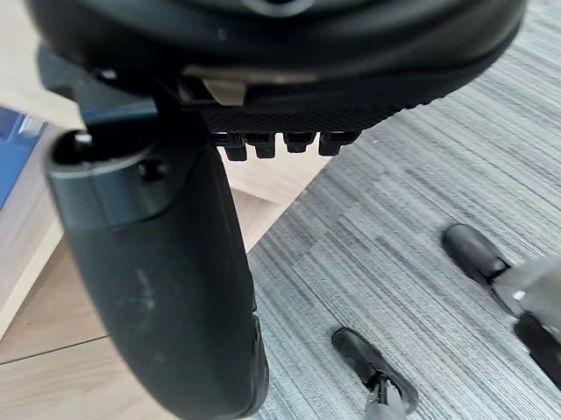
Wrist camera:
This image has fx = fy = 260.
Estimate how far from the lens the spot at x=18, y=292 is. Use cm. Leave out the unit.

35.9

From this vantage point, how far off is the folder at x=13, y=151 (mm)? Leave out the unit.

339

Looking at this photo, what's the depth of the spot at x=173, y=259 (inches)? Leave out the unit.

2.0

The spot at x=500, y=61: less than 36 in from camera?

yes

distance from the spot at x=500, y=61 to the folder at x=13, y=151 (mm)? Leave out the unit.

863

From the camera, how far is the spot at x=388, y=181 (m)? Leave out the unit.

0.605

